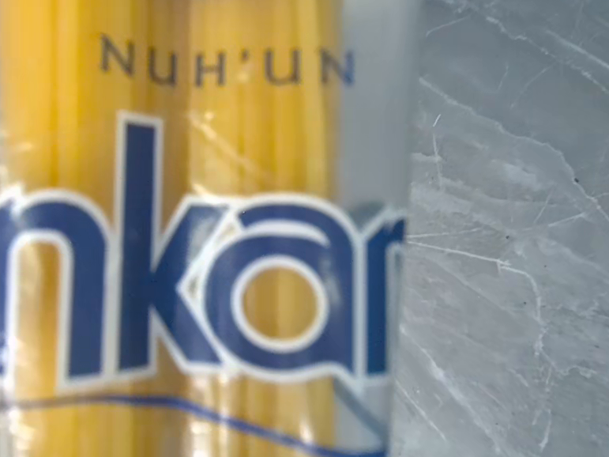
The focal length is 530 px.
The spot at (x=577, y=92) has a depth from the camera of 52.1 centimeters.
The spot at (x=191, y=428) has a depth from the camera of 5.9 centimeters.
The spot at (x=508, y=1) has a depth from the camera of 54.1 centimeters.
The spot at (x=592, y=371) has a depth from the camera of 47.2 centimeters.
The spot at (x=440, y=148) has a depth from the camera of 50.9 centimeters.
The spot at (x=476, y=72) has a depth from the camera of 52.5 centimeters.
